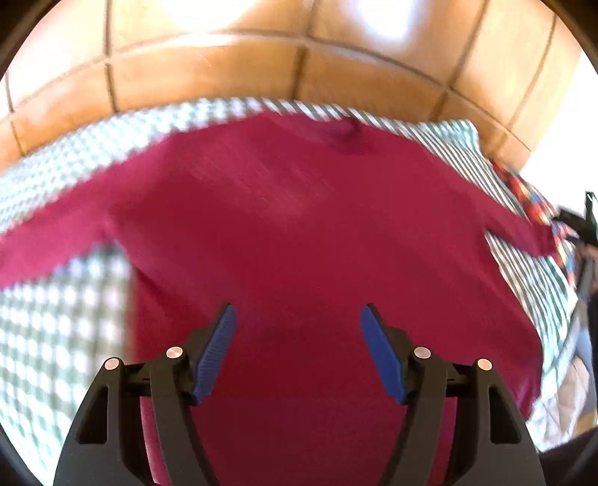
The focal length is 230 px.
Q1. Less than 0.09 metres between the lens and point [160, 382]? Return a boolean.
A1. True

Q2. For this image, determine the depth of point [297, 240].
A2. 0.189 metres.

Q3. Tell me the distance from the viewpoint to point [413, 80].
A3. 0.399 metres.

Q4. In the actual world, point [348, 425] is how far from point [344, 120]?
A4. 0.367 metres.

